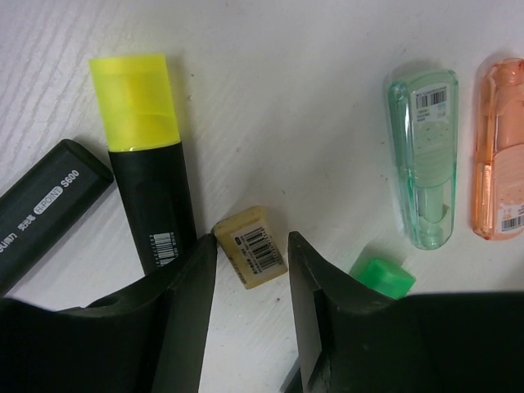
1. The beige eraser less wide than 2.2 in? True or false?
True
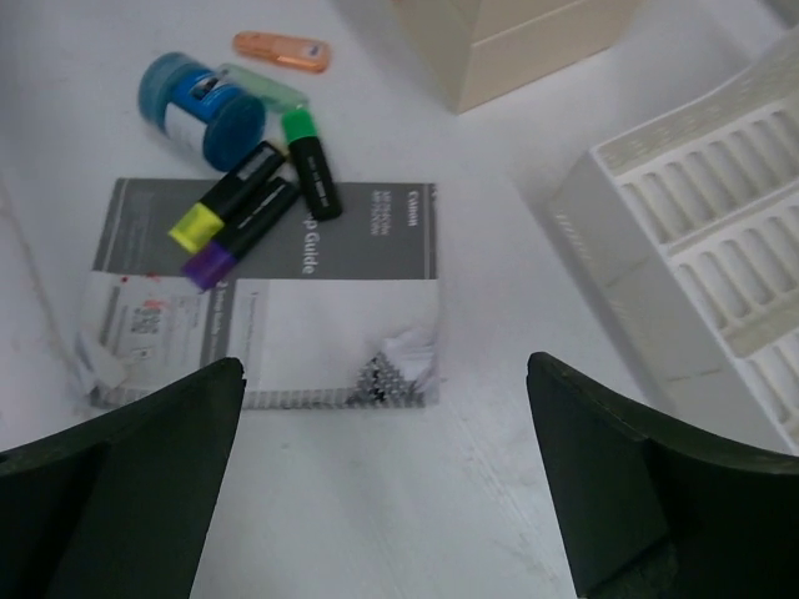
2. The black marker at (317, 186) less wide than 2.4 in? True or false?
True
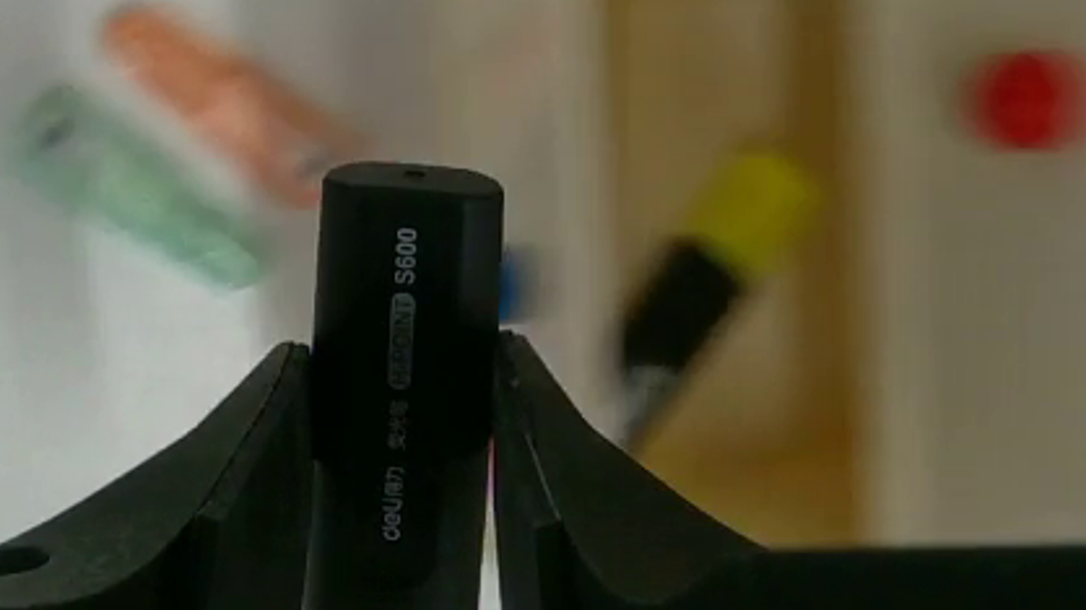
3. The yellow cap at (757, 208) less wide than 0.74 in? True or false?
False
